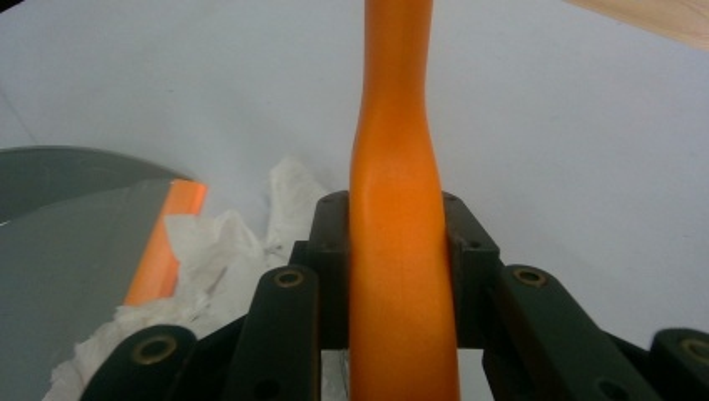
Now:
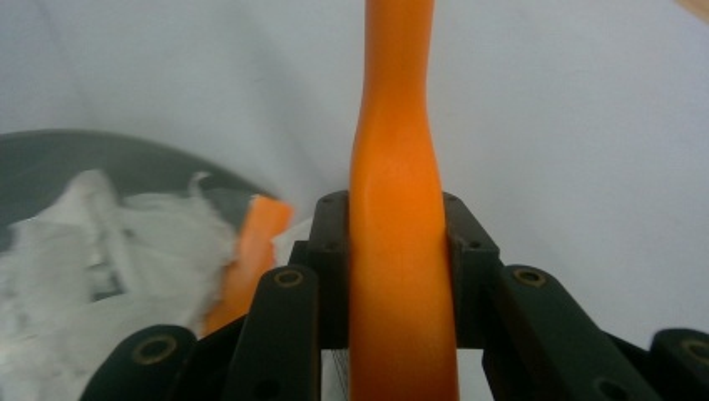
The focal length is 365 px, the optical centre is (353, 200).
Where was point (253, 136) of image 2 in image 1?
[171, 129]
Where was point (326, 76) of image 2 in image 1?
[225, 76]
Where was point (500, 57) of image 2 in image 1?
[358, 34]
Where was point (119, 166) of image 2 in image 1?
[63, 172]
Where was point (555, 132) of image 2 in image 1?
hidden
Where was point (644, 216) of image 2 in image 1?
[481, 113]
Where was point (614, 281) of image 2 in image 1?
[464, 162]
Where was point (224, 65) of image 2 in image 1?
[145, 87]
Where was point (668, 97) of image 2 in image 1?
[487, 32]
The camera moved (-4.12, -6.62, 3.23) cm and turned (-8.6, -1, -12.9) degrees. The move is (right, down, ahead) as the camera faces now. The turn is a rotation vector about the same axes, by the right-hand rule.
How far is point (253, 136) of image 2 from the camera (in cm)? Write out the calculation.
In image 1: (171, 129)
Lens distortion: small
Corrected for the turn = (171, 129) rotated by (8.6, 1, 12.9) degrees = (197, 31)
Disparity in y = 31 - 136 = -105 px
Pixels from centre = 31 - 200 = -169 px
Depth = (focal length * move down - pixels from centre * move ahead) / disparity = (365 * (-6.62) - (-169) * 3.23) / (-105) = (-2416.3 - (-545.87)) / (-105) = -1870.43 / (-105) = 17.8 cm
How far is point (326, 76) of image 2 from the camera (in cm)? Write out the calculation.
In image 1: (225, 76)
Lens distortion: small
Corrected for the turn = (225, 76) rotated by (8.6, 1, 12.9) degrees = (262, -15)
Disparity in y = -15 - 76 = -91 px
Pixels from centre = -15 - 200 = -215 px
Depth = (focal length * move down - pixels from centre * move ahead) / disparity = (365 * (-6.62) - (-215) * 3.23) / (-91) = (-2416.3 - (-694.45)) / (-91) = -1721.85 / (-91) = 18.9 cm
